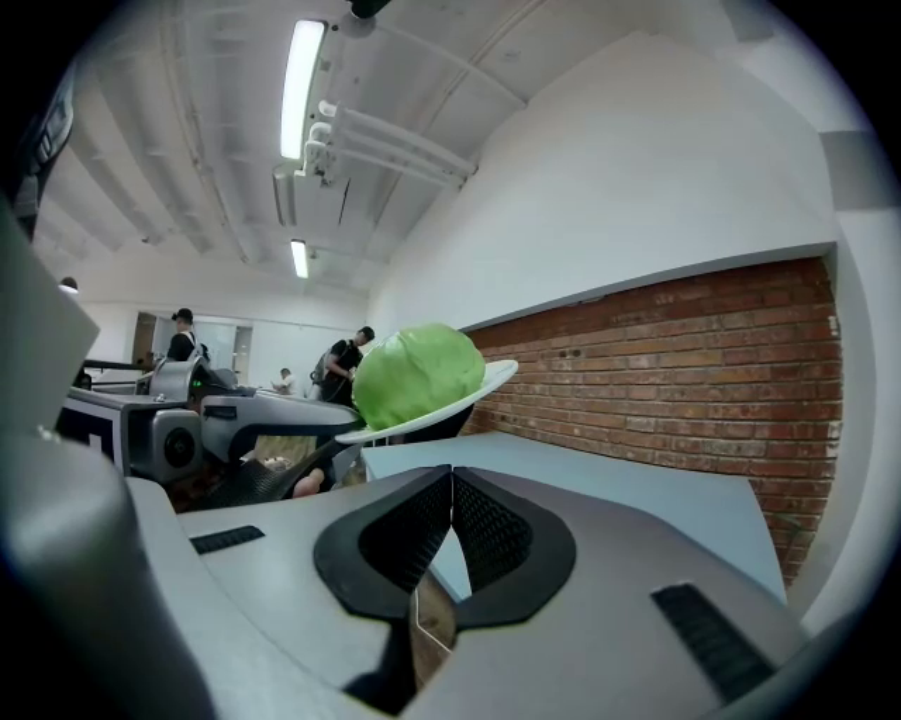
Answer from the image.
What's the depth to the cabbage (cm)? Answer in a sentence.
The distance between the lens and the cabbage is 12.0 centimetres.
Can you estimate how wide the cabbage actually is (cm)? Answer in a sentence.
A gripper closing on the cabbage needs an opening of about 5.2 centimetres.
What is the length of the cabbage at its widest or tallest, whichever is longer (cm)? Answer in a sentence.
The overall length of the cabbage works out to 8.8 centimetres.
